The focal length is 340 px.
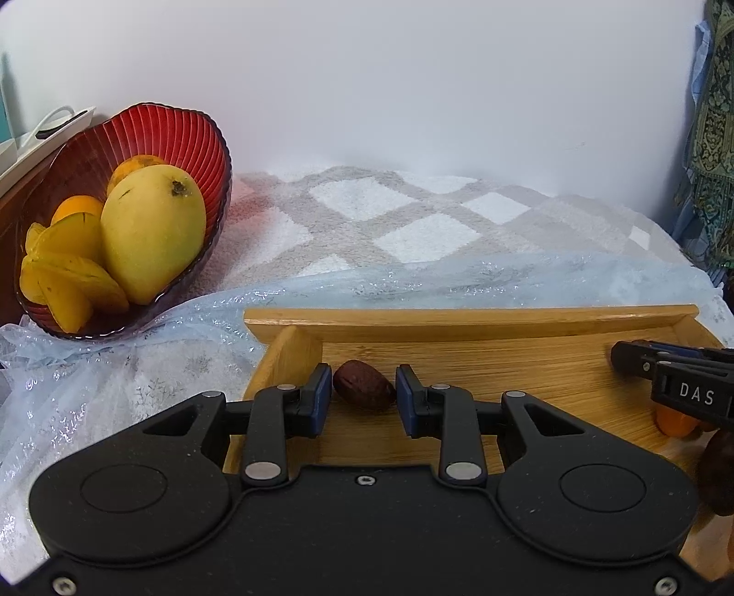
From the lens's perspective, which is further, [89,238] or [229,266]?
[229,266]

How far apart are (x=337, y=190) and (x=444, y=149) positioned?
0.168 m

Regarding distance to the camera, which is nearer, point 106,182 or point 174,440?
point 174,440

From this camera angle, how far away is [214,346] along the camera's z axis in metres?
0.192

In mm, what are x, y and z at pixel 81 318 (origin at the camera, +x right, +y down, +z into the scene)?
(-186, 20, 167)

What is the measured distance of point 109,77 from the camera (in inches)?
11.39

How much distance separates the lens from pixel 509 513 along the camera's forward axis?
0.046 m

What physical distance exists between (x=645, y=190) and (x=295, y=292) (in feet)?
2.082

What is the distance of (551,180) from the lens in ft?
1.469

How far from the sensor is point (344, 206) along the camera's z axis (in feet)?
1.074

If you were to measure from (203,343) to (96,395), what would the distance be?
3.38 inches

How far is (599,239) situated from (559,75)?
0.224 meters

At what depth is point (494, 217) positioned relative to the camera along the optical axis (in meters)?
0.341

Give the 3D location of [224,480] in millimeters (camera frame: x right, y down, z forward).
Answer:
(-27, 37, 54)

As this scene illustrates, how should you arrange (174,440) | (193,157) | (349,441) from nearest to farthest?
(174,440) < (349,441) < (193,157)

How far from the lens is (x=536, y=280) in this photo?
241 millimetres

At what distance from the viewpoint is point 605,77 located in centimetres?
32.1

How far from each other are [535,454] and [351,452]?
0.105 m

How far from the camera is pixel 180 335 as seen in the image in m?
0.195

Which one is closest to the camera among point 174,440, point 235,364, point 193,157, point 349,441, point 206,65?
point 174,440

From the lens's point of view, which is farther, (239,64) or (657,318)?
(239,64)

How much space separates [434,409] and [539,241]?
0.270m

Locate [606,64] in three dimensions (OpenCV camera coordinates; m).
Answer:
(0.336, -0.312, 0.307)
